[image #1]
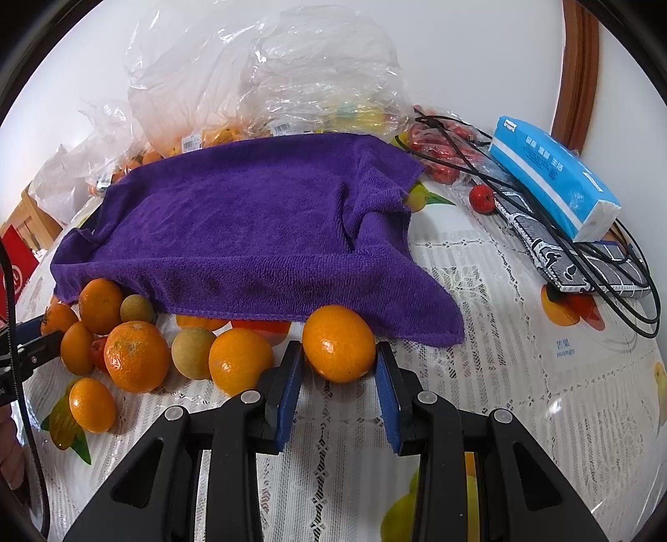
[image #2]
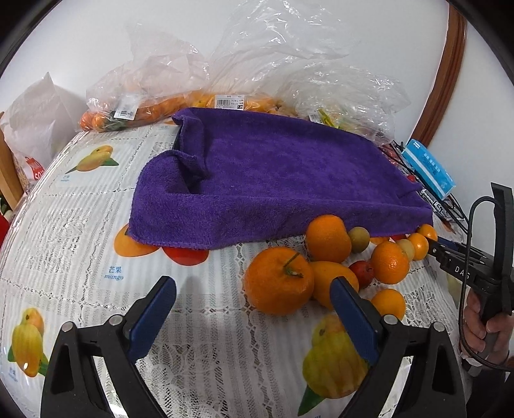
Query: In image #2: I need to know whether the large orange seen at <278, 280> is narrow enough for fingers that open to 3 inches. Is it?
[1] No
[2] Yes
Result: [2] Yes
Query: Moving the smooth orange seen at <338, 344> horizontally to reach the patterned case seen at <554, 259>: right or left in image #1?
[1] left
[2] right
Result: [2] right
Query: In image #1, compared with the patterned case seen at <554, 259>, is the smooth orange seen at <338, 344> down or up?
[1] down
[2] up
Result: [1] down
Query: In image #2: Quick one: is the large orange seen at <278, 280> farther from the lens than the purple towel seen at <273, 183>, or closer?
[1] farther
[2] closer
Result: [2] closer
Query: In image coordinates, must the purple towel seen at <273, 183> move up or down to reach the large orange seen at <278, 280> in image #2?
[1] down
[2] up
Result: [1] down
